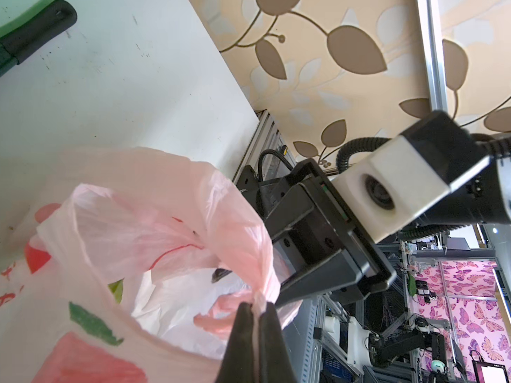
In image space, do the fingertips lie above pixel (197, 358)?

Yes.

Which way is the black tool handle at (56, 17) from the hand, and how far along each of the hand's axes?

24.1 cm to the left, 12.9 cm up, 28.1 cm forward.

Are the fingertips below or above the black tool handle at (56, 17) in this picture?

Below.

